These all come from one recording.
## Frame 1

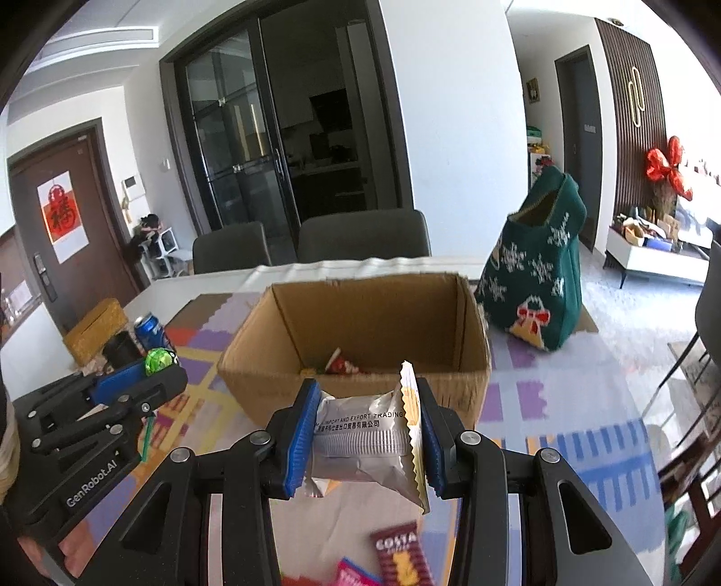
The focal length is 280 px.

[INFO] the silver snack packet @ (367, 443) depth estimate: 82mm
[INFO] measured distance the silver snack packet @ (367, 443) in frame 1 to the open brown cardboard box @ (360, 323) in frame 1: 261mm
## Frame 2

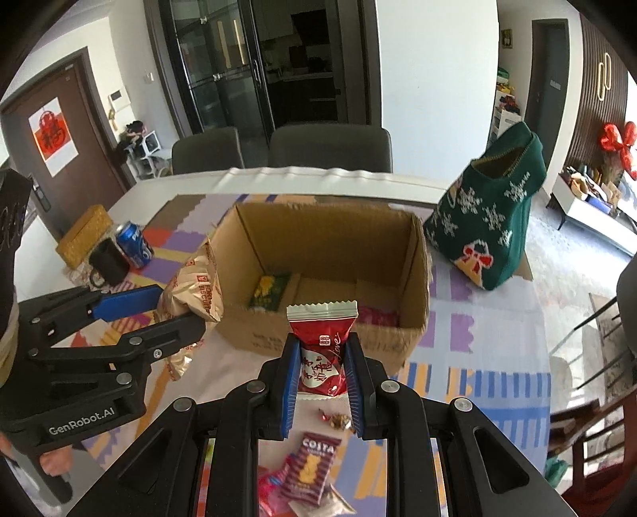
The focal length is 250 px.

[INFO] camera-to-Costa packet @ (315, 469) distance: 206mm
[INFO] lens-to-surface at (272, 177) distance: 641mm
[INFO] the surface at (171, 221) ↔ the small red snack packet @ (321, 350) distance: 649mm
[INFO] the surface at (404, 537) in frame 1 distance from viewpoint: 195mm
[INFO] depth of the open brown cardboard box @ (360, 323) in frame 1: 342mm
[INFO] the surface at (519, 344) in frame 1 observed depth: 376mm
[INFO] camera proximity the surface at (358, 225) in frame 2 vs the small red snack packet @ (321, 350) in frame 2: the small red snack packet @ (321, 350) in frame 2
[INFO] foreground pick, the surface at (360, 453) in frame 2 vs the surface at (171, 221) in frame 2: the surface at (360, 453) in frame 2
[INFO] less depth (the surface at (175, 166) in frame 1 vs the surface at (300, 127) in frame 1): the surface at (175, 166) in frame 1
